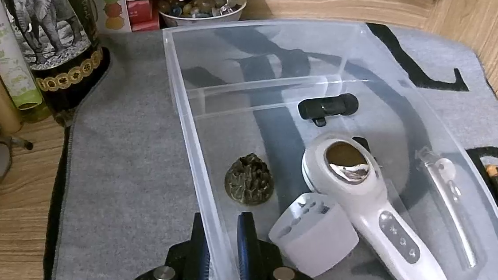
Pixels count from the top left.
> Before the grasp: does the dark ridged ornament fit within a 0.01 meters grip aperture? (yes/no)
No
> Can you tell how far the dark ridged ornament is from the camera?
0.168 meters
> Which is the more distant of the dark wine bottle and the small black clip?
The small black clip
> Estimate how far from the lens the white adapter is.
0.127 meters
